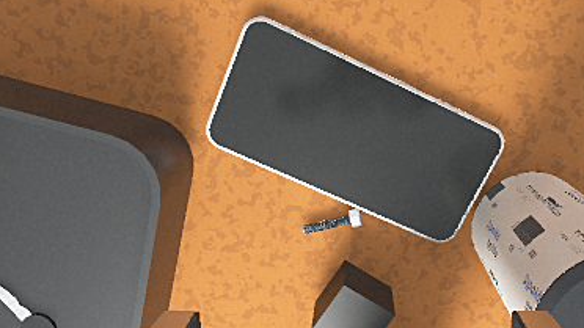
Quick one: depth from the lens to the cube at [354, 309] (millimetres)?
295mm
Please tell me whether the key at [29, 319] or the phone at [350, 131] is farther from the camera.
the key
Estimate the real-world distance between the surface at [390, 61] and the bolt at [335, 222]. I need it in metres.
0.094m
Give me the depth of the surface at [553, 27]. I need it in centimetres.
28.0cm
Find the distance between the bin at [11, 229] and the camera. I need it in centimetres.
33.9cm
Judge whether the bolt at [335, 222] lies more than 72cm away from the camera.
nope
